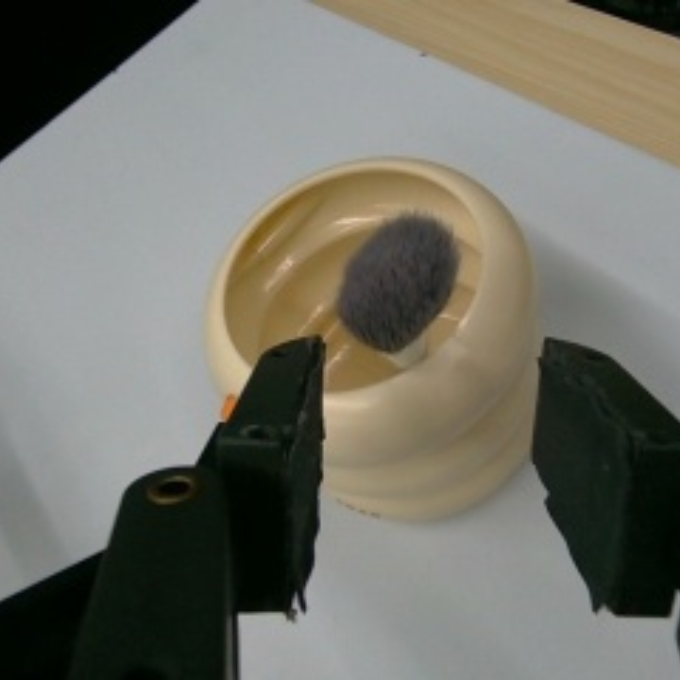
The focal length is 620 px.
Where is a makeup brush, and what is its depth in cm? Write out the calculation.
Pixel: (395, 284)
Opposite edges: (352, 335), (445, 228)
Size in the image = √((445 - 352)² + (335 - 228)²) = 142 px
Actual size ≈ 2.7 cm
Depth = focal length · actual size / size in the image = 620 · 2.7 / 142 = 11.8 cm
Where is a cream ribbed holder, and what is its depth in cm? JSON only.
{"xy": [429, 429], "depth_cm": 16.3}
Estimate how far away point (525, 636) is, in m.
0.208
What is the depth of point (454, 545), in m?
0.229
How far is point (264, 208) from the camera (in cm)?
20.3
